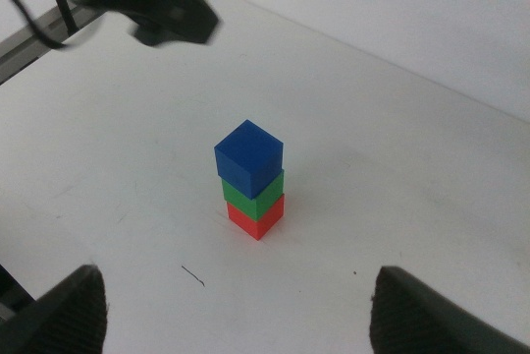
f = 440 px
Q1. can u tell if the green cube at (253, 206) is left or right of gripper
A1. right

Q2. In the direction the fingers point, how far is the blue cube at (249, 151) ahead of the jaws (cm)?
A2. 32.1

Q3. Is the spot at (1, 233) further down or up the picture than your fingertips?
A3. up

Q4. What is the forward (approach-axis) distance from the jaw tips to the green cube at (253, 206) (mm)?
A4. 342

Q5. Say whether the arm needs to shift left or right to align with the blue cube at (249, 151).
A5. right

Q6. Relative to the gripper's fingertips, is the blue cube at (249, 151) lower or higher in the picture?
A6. higher

